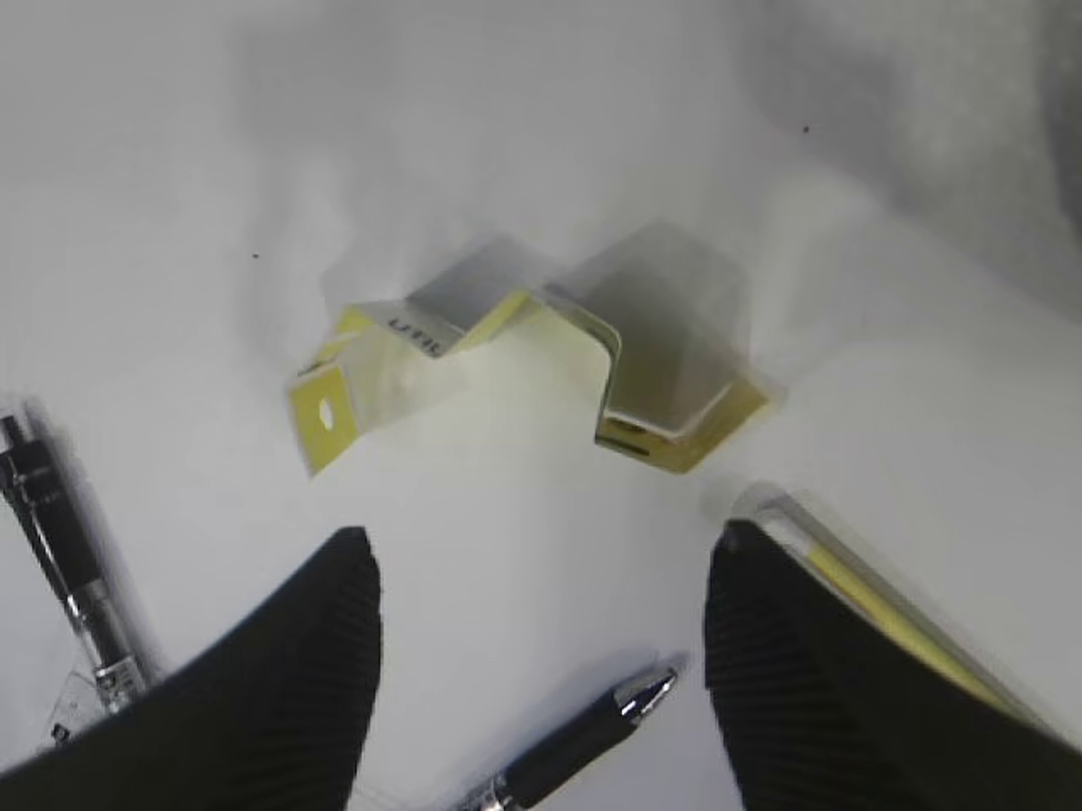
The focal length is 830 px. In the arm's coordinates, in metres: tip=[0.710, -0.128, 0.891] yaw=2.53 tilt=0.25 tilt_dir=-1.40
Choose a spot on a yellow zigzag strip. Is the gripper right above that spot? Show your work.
Yellow zigzag strip: pixel (663, 446)
Spot straight below the gripper: (594, 381)
Offset right in the picture ≈ 0.018 m
Offset up in the picture ≈ -0.010 m
Picture right, in the arm's axes = (cos(yaw), sin(yaw)) = (cos(2.53), sin(2.53)) = (-0.819, 0.574)
Picture up, in the arm's axes = (-sin(yaw), cos(yaw)) = (-0.574, -0.819)
Move = offset right * picture right + offset up * picture up = 0.018 * (-0.819, 0.574) + (-0.010) * (-0.574, -0.819) = (-0.009, 0.019) m
Goal = tip + move = (0.710, -0.128) + (-0.009, 0.019) = (0.701, -0.109) m
Distance to move = sqrt((-0.009)^2 + 0.019^2) = 0.021 m
Lined up (within 0.02 m)? 0.021 >= 0.02, so no
